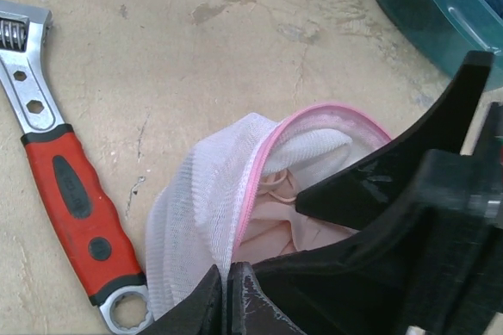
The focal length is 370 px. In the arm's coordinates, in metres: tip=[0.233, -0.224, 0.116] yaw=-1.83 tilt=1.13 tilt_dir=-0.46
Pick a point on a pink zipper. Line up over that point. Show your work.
Pink zipper: at (250, 191)
Going straight down, the gripper lands at: (176, 283)
Error right in the image ≈ 0.002 m
Error up in the image ≈ 0.030 m
Image right, in the arm's axes = (cos(yaw), sin(yaw)) = (cos(-1.83), sin(-1.83)) = (-0.256, -0.967)
Image up, in the arm's axes = (-sin(yaw), cos(yaw)) = (0.967, -0.256)
Move = error right · image right + error up · image up = 0.002 · (-0.256, -0.967) + 0.030 · (0.967, -0.256) = (0.028, -0.010) m
New position = tip + move = (0.233, -0.224) + (0.028, -0.010) = (0.261, -0.234) m
Length of the move = √(0.028² + (-0.010)²) = 0.030 m
Lined up before moving (within 0.02 m)? 0.030 ≥ 0.02, so no
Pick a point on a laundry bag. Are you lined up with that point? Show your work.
Laundry bag: at (224, 220)
Going straight down, the gripper lands at: (176, 283)
Error right in the image ≈ -0.005 m (measured in the arm's xy plane; from this camera angle, the point appears right of the landing spot)
Error up in the image ≈ 0.018 m
Image right, in the arm's axes = (cos(yaw), sin(yaw)) = (cos(-1.83), sin(-1.83)) = (-0.256, -0.967)
Image up, in the arm's axes = (-sin(yaw), cos(yaw)) = (0.967, -0.256)
Move = error right · image right + error up · image up = -0.005 · (-0.256, -0.967) + 0.018 · (0.967, -0.256) = (0.019, 0.000) m
New position = tip + move = (0.233, -0.224) + (0.019, 0.000) = (0.252, -0.224) m
Length of the move = √(0.019² + 0.000²) = 0.019 m
Lined up (within 0.02 m)? 0.019 < 0.02, so yes
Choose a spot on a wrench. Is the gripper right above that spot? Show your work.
Wrench: at (1, 27)
Going straight down, the gripper lands at: (176, 283)
Error right in the image ≈ -0.117 m
Error up in the image ≈ 0.146 m
Image right, in the arm's axes = (cos(yaw), sin(yaw)) = (cos(-1.83), sin(-1.83)) = (-0.256, -0.967)
Image up, in the arm's axes = (-sin(yaw), cos(yaw)) = (0.967, -0.256)
Move = error right · image right + error up · image up = -0.117 · (-0.256, -0.967) + 0.146 · (0.967, -0.256) = (0.171, 0.076) m
New position = tip + move = (0.233, -0.224) + (0.171, 0.076) = (0.404, -0.148) m
Length of the move = √(0.171² + 0.076²) = 0.187 m
Lined up (within 0.02 m)? 0.187 ≥ 0.02, so no
